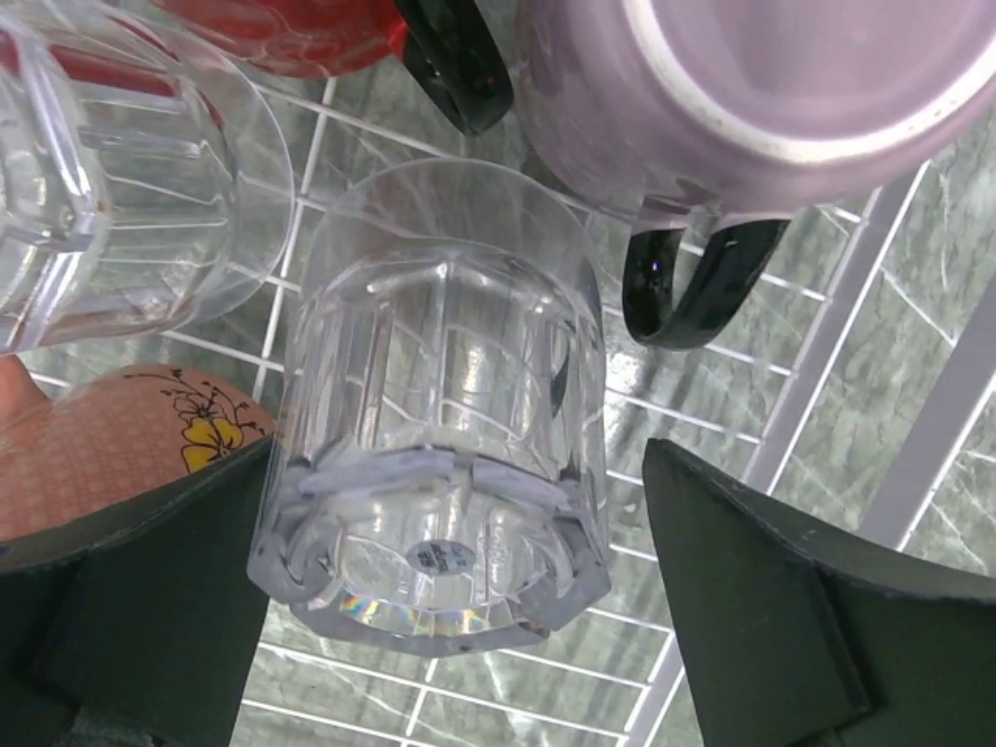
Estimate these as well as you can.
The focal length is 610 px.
How far to the side of the end effector does the red mug seen at (288, 38) lie? Tell me briefly. Approximately 1.7 inches left.
From the fingertips, how far forward (along the gripper axis) is the red mug seen at (288, 38)? Tell me briefly. 2.7 inches along the approach axis.
